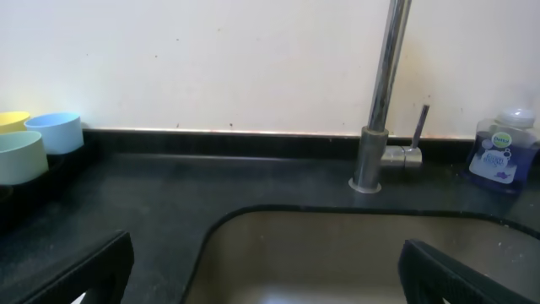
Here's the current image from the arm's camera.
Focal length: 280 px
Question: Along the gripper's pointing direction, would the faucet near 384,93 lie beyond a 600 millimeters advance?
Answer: nope

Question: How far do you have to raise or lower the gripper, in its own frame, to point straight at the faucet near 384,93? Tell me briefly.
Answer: The gripper should go 26 millimeters down.

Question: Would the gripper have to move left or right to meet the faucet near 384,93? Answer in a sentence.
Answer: To line up with the faucet near 384,93, the gripper must shift right.

